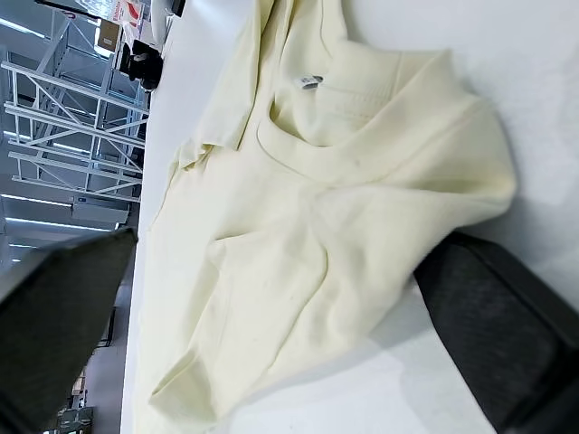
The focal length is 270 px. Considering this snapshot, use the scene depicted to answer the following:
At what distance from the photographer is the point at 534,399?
0.046 metres

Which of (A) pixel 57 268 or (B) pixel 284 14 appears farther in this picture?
(B) pixel 284 14

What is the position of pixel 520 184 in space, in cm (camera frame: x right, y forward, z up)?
(6.5, 7.7, 1.3)

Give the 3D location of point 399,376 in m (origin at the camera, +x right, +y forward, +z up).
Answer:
(0.037, 0.094, -0.050)

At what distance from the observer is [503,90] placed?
0.084 m

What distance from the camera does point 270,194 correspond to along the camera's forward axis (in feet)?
0.513

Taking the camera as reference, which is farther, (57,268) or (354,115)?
(354,115)

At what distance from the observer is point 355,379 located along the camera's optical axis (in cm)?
10.7

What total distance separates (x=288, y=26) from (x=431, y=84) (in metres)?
0.144

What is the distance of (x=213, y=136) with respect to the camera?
25.0 cm

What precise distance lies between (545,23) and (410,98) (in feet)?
0.146

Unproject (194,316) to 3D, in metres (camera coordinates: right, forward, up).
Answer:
(-0.079, 0.225, -0.071)

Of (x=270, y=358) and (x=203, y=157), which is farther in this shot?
(x=203, y=157)

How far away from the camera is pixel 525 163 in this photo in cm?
7.7

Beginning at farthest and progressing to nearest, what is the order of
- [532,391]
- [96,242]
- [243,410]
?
[243,410]
[96,242]
[532,391]

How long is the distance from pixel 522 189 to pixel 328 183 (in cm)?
6.2

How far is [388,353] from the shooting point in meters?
0.098

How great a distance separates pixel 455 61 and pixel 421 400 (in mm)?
115

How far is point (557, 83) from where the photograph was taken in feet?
0.245

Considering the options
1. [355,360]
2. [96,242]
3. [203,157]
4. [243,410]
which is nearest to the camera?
[96,242]

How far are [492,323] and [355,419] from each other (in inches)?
2.90

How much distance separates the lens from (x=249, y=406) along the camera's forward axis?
0.160 metres

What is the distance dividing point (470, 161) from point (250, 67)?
19.5cm
